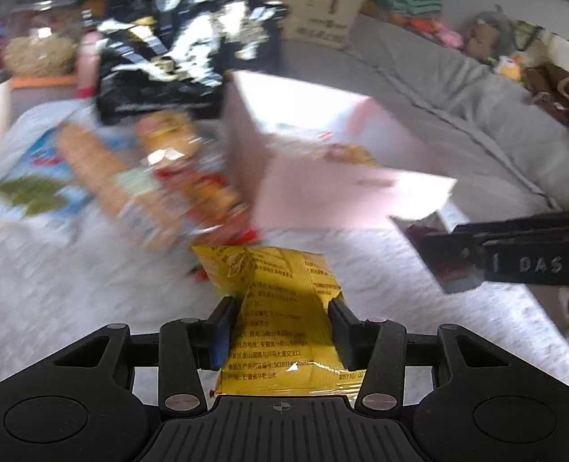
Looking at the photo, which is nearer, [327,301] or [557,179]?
[327,301]

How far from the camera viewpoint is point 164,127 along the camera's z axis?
0.275m

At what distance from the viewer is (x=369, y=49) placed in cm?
162.3

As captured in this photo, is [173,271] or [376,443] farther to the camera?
[173,271]

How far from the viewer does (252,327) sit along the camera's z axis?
0.415 feet

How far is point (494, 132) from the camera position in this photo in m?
1.017

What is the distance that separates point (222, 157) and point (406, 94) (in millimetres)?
1191

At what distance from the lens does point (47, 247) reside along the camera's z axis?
19.4cm

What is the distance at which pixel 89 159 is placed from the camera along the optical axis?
21.5 cm

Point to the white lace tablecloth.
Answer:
(34, 287)

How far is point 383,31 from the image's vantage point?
5.074 feet

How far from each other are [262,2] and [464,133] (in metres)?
0.902

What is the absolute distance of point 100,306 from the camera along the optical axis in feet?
0.585

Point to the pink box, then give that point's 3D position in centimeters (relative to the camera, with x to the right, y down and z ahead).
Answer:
[324, 189], at (3.1, -3.2, 25.9)

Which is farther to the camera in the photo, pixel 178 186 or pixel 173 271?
pixel 178 186

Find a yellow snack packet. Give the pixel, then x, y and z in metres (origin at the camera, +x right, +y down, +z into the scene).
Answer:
[280,283], at (-0.002, 0.023, 0.145)

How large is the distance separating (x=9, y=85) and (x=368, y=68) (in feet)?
4.857

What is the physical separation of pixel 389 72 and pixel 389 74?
27 mm

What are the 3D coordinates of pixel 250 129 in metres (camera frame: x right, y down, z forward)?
(-0.029, -0.087, 0.277)

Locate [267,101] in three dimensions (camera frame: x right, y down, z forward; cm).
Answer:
(-2.0, -15.8, 38.5)
